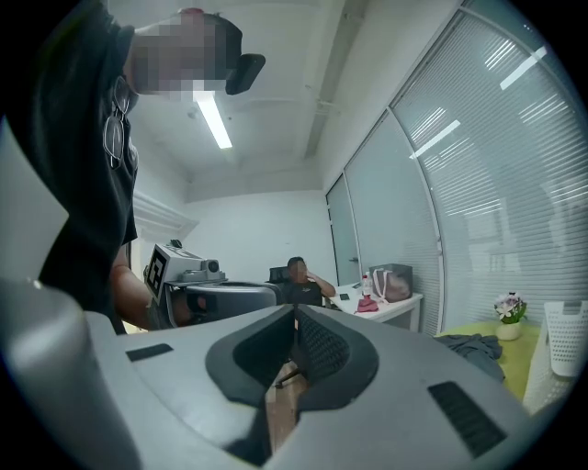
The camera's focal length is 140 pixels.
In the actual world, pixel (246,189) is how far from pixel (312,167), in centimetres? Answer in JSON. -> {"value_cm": 141.5}
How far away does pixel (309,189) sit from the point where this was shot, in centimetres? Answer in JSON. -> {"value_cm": 262.0}
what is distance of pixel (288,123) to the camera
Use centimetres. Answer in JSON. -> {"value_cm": 195.0}
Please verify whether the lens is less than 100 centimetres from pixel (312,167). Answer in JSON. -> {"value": false}
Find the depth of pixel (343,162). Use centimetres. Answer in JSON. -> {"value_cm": 174.9}
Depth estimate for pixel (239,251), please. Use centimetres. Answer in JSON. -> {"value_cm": 237.8}
